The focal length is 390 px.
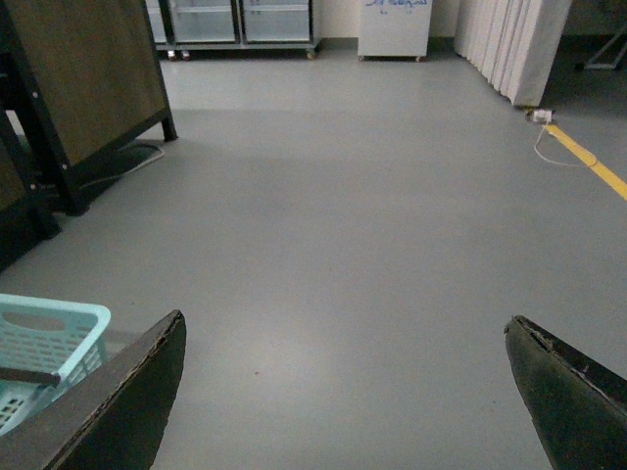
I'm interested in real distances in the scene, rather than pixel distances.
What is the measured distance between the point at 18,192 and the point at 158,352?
3.932 feet

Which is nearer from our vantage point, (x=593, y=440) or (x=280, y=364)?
(x=593, y=440)

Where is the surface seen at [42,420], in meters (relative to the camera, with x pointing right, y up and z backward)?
(-0.044, -0.029, -0.062)

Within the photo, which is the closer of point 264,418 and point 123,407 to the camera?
point 123,407

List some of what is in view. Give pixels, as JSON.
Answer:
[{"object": "light teal basket", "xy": [50, 333]}, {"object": "wooden cabinet", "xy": [93, 69]}, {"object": "white chest", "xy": [393, 28]}, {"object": "cable", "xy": [145, 164]}]

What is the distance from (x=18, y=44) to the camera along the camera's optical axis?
972 mm

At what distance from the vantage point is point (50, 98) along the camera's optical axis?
1062mm

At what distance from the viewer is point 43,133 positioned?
106.2 cm

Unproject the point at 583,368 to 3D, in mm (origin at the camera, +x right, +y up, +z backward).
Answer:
(54, -26, -77)

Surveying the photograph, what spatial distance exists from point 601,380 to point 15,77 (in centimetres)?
130.5

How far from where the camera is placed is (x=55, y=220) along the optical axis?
3.724 ft

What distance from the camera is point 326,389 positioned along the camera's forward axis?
2.284 feet

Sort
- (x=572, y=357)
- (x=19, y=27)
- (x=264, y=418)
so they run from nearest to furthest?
1. (x=572, y=357)
2. (x=264, y=418)
3. (x=19, y=27)

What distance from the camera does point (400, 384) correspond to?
0.698 meters

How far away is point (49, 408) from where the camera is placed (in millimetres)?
64

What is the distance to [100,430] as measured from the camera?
0.065 m

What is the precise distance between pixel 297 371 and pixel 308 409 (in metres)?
0.081

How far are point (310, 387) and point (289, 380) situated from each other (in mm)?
41
